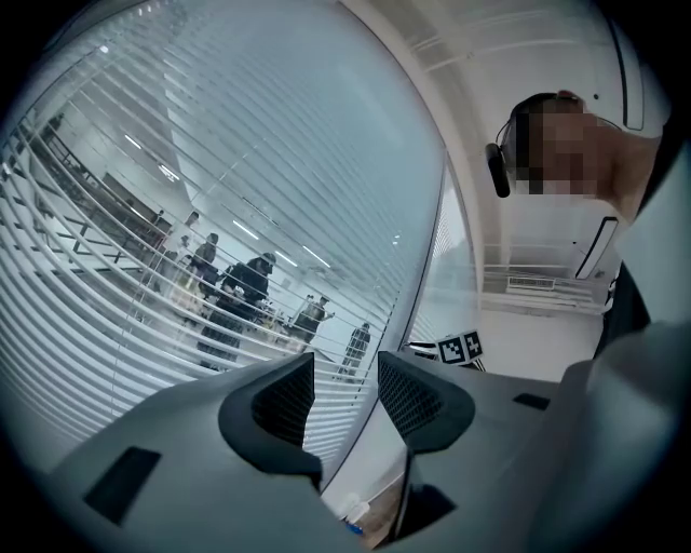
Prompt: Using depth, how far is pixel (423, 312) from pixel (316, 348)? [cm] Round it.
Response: Somewhere around 42 cm.

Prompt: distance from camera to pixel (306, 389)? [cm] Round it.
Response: Approximately 8 cm.

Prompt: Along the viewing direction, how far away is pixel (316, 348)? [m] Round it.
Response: Roughly 0.25 m from the viewpoint.

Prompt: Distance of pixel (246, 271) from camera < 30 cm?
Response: Yes

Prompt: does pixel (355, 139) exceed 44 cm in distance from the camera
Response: No

